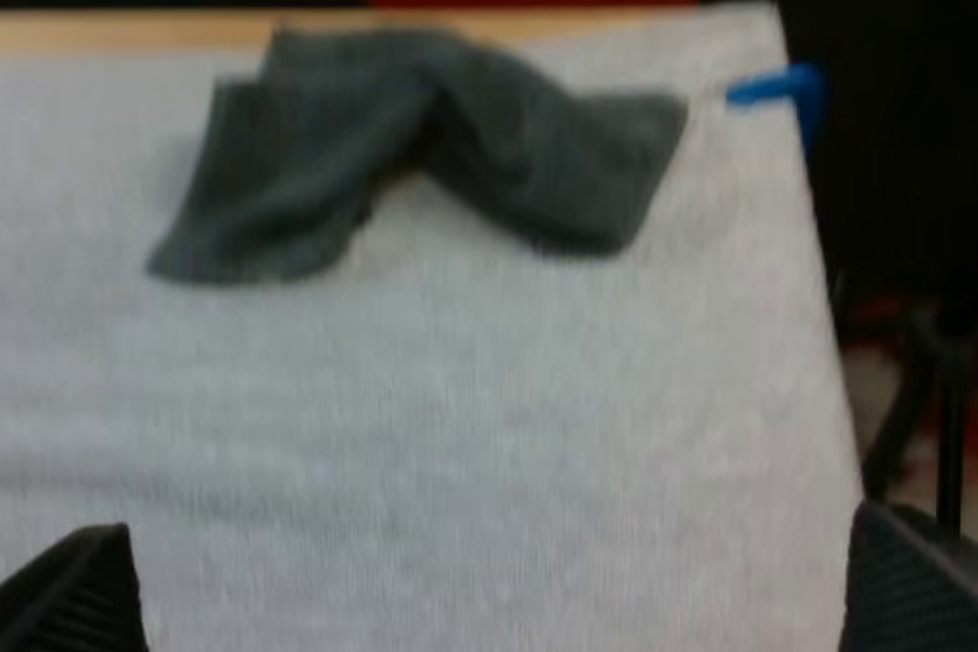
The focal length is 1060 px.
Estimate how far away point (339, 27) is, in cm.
66.5
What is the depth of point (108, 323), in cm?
54.4
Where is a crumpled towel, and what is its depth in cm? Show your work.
Pixel: (405, 143)
Opposite edges: (201, 157), (673, 150)
Size in the image = sqrt((673 - 201)^2 + (157 - 150)^2) = 472 px
True size: about 25.4 cm
Distance from the camera = focal length * true size / size in the image = 1060 * 25.4 / 472 = 57.0 cm
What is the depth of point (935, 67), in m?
0.92
